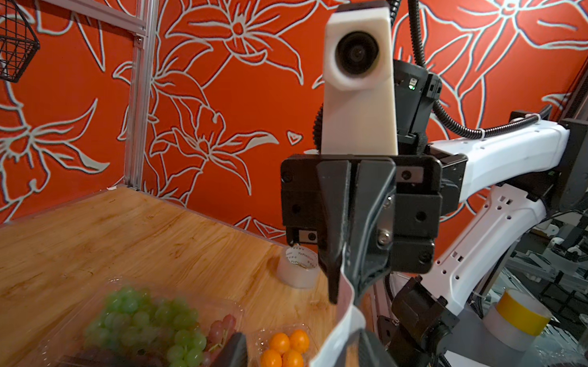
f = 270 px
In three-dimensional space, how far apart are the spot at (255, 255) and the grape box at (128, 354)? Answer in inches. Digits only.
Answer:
14.0
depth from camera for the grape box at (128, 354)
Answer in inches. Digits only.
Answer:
11.2
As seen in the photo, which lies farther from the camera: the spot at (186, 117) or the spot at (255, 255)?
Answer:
spot at (186, 117)
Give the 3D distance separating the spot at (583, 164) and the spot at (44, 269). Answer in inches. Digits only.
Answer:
31.7
